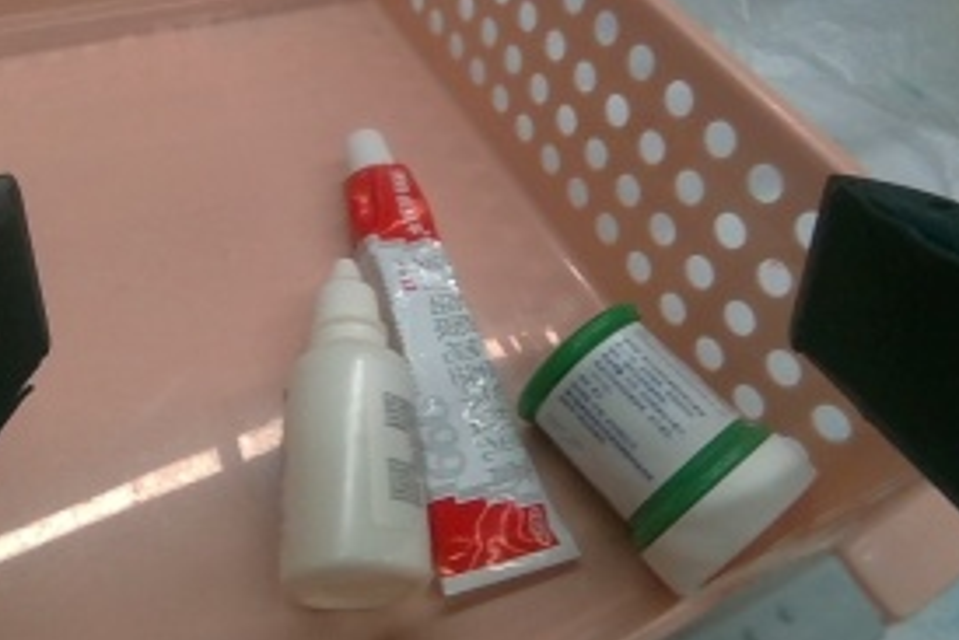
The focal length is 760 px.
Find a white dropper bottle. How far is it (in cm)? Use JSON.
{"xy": [351, 554], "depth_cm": 14.5}
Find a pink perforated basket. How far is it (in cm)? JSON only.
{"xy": [120, 36], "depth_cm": 28.1}
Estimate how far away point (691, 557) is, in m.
0.153
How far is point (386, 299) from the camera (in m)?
0.200
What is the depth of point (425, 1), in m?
0.277
